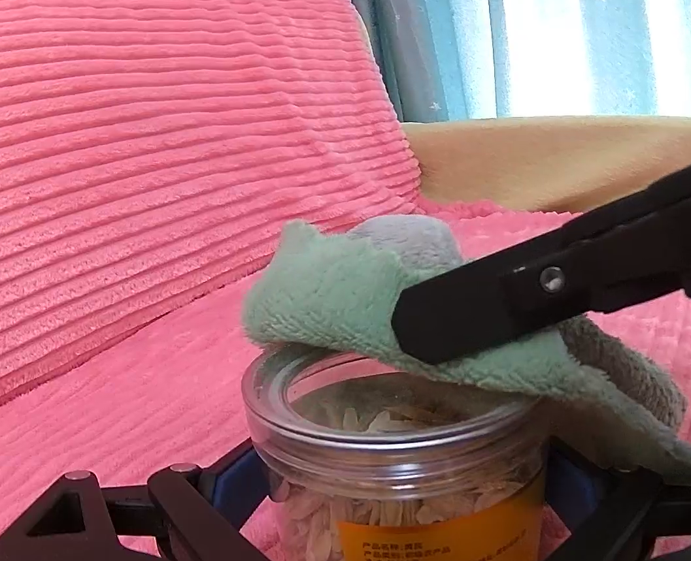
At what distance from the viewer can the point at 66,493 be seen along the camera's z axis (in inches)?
3.37

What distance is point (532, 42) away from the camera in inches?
37.30

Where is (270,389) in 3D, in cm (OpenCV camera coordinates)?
(-2.1, 2.9, 12.9)

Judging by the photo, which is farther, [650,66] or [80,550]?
[650,66]

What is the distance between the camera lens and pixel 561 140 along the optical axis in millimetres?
802

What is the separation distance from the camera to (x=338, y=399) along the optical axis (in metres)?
0.133

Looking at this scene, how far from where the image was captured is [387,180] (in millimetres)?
894

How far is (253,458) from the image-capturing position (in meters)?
0.125

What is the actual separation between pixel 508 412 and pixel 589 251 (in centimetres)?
4.2

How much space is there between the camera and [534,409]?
0.105 m

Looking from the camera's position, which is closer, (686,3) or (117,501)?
(117,501)

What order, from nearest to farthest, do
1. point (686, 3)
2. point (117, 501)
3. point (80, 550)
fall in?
point (80, 550) → point (117, 501) → point (686, 3)

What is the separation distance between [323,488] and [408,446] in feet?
0.076

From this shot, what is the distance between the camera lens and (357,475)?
0.099 meters

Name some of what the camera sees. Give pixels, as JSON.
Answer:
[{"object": "pink sofa seat", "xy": [101, 425]}]

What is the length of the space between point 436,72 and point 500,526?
1069 millimetres

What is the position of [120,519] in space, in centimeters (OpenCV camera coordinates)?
(-5.2, 5.0, 9.1)

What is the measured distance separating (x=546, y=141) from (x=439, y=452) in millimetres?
850
